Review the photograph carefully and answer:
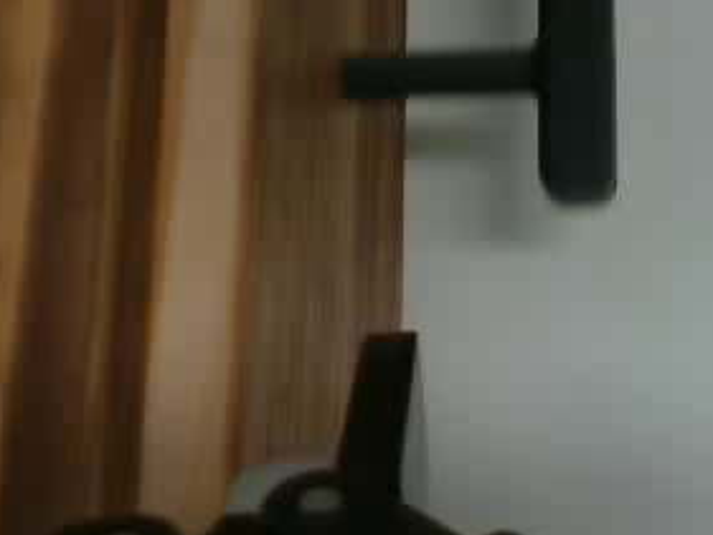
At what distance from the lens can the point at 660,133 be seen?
0.34m

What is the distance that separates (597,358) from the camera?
0.33 meters

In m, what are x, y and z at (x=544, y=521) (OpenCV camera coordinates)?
(0.040, 0.054, 0.329)

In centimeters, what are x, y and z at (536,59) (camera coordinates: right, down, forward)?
(3.5, -4.0, 29.2)

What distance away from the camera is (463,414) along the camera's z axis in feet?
1.11

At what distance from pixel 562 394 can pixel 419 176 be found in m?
0.06

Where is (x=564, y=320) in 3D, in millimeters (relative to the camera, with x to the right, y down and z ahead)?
(46, 12, 338)

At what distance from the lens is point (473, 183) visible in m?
0.35

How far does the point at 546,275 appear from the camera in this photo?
0.34 meters

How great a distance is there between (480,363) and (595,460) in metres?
0.03

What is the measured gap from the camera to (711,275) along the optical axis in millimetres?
331

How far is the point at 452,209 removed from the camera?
351 millimetres

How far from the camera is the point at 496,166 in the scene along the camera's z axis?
35.0 centimetres

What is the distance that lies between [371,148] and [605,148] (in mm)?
50

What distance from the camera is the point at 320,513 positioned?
0.14 m
